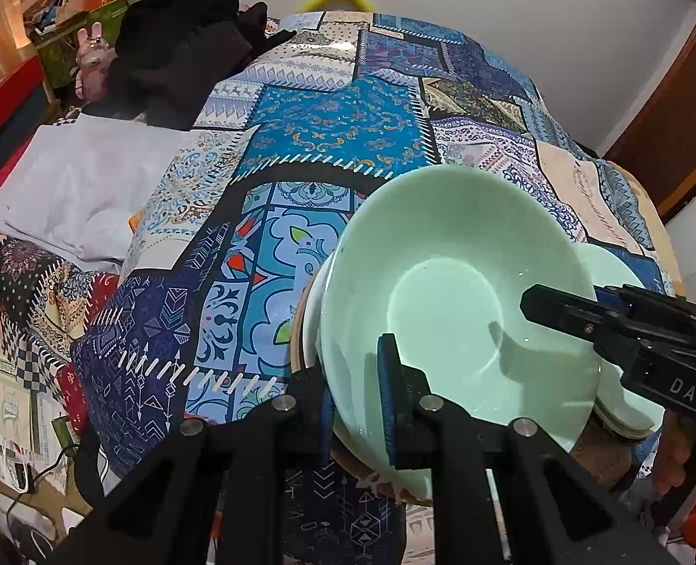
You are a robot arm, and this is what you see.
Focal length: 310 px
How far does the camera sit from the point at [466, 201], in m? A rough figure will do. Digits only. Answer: 0.14
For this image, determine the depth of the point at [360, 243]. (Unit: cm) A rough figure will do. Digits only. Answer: 12
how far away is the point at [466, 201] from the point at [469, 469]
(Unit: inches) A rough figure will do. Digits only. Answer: 5
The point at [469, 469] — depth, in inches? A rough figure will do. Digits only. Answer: 2
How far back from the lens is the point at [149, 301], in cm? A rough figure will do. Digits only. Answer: 18
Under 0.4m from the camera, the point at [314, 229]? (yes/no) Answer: Yes.
